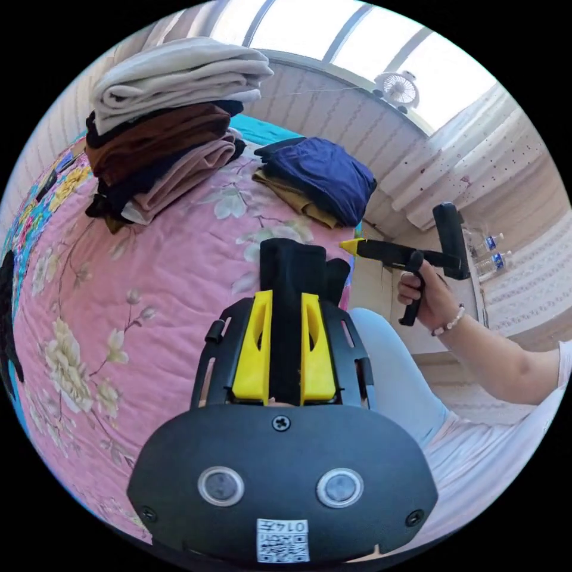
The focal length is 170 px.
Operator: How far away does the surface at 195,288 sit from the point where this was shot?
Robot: 24.1 centimetres.
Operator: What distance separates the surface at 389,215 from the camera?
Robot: 127.1 centimetres.
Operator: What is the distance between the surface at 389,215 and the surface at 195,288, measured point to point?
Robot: 162.9 centimetres.
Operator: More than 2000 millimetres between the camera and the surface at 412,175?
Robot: No.
